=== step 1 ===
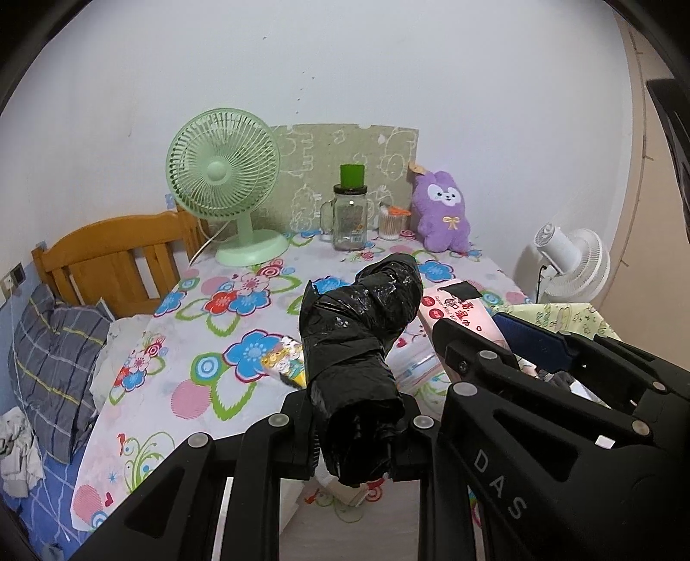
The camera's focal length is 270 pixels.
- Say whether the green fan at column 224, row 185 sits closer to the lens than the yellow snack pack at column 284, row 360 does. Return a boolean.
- false
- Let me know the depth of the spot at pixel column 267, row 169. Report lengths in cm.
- 40.9 cm
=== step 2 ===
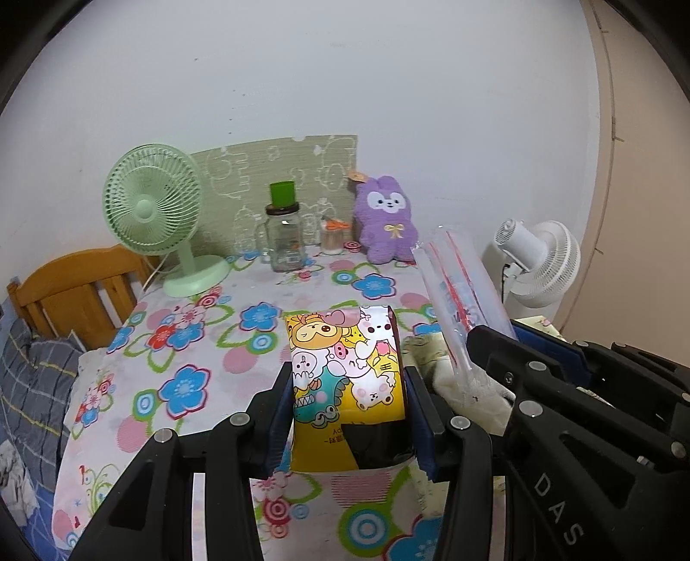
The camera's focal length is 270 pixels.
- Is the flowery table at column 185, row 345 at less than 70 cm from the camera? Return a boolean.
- true
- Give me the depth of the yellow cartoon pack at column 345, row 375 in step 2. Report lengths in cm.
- 10.0 cm
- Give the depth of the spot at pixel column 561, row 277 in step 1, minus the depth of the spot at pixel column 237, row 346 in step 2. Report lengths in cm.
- 26.3 cm
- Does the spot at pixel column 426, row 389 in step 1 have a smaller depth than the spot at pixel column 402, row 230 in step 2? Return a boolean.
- true
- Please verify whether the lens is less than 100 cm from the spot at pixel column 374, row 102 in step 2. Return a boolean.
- true
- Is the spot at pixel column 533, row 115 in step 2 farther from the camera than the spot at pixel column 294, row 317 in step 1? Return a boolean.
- true
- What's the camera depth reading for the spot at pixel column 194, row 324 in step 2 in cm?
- 41.4 cm
